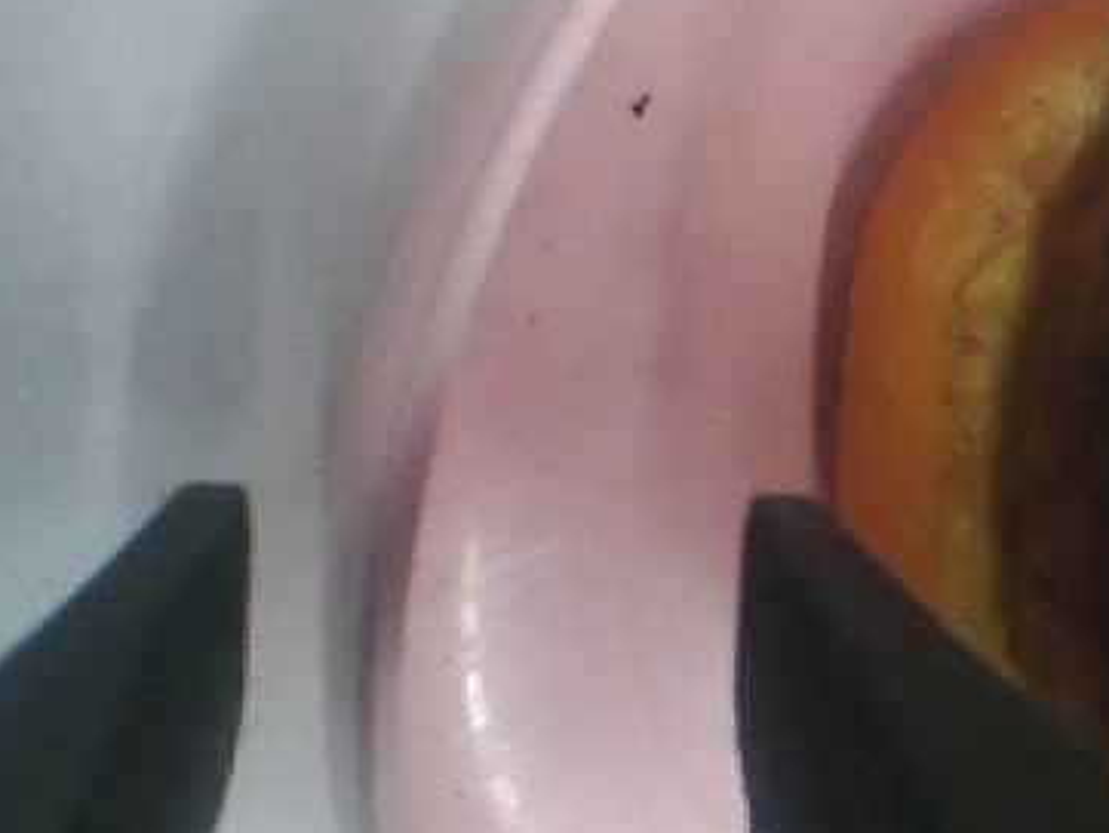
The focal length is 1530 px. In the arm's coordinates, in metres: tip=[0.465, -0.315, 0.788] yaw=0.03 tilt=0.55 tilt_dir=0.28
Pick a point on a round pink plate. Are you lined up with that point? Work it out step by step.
Round pink plate: pixel (603, 447)
Where the gripper would land: (391, 501)
Gap right in the image ≈ 0.025 m
Gap up in the image ≈ -0.001 m
Image right, in the arm's axes = (cos(yaw), sin(yaw)) = (cos(0.03), sin(0.03)) = (1.000, 0.030)
Image up, in the arm's axes = (-sin(yaw), cos(yaw)) = (-0.030, 1.000)
Move = gap right * image right + gap up * image up = 0.025 * (1.000, 0.030) + (-0.001) * (-0.030, 1.000) = (0.025, 0.000) m
Target = tip + move = (0.465, -0.315) + (0.025, 0.000) = (0.490, -0.315) m
Length of the move = sqrt(0.025^2 + 0.000^2) = 0.025 m
Lined up (within 0.02 m)? 0.025 >= 0.02, so no
